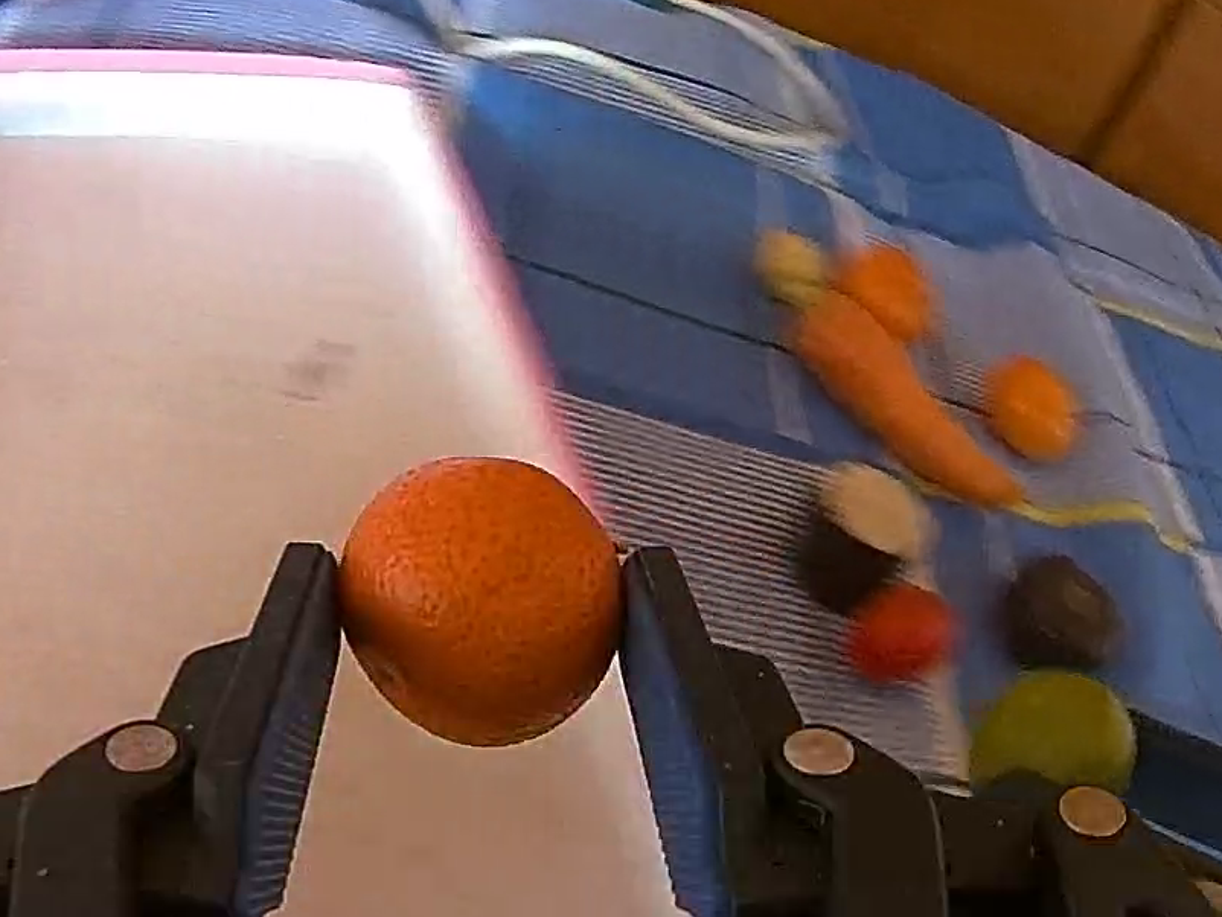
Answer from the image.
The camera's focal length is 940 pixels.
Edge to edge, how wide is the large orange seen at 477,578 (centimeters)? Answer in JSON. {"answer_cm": 3.5}
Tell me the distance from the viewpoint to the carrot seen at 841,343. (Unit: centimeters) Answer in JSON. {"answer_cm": 29.3}
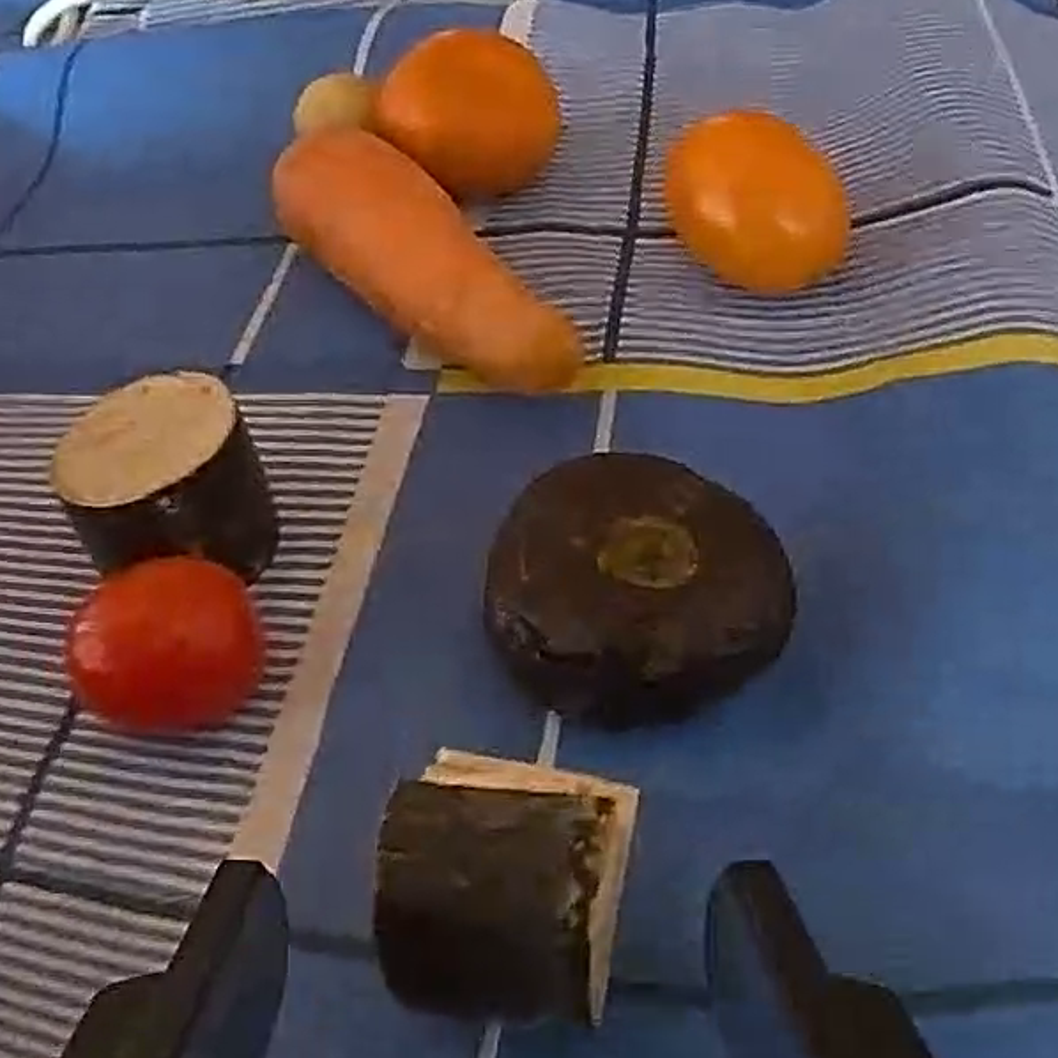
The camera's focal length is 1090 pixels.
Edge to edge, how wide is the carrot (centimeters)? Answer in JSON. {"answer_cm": 2.4}
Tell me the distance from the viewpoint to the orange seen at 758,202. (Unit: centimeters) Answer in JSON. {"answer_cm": 18.8}
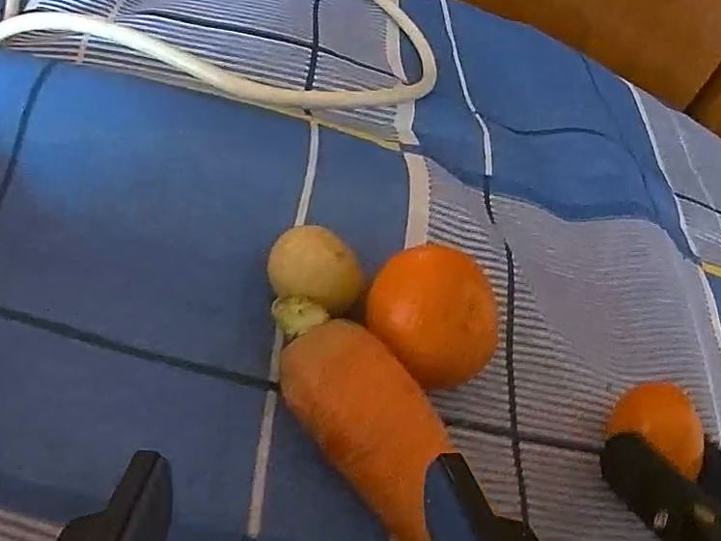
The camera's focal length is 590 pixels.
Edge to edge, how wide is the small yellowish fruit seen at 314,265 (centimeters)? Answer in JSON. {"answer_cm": 2.8}
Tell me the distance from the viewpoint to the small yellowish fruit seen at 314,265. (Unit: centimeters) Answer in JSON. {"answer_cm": 16.2}
